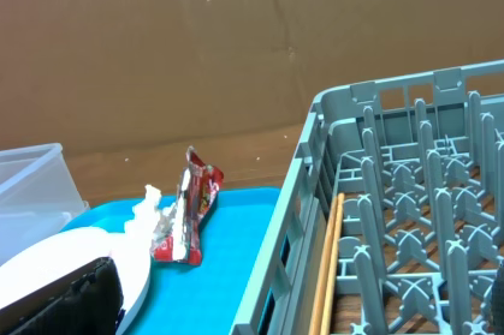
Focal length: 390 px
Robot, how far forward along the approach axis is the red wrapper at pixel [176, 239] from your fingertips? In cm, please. 23.4cm.
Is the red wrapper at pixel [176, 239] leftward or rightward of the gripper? Left.
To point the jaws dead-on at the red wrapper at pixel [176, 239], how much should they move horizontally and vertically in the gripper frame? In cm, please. Left by 12.8cm, down by 18.1cm.
